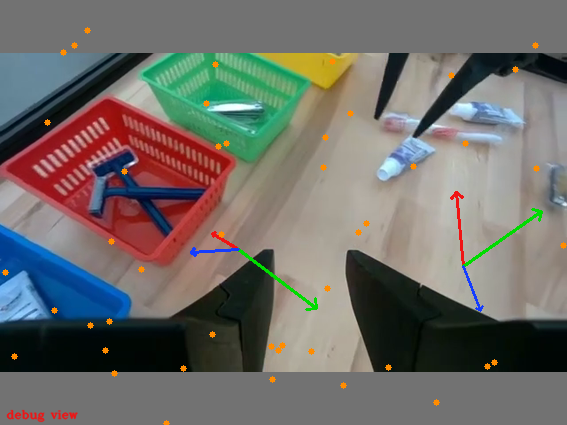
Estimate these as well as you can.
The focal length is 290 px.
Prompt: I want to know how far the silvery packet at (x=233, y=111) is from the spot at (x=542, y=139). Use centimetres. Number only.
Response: 43

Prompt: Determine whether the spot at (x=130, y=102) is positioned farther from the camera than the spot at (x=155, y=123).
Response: yes

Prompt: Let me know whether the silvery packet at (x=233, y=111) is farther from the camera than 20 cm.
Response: yes

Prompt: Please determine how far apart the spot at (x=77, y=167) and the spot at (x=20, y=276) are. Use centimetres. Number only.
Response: 11

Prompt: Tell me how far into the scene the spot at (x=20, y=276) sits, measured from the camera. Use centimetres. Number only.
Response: 23

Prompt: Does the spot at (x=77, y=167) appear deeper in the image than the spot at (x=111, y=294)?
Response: yes

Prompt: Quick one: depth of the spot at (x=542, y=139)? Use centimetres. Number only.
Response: 40

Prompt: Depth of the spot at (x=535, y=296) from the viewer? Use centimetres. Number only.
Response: 28

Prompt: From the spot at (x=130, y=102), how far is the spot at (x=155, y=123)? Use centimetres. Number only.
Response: 13

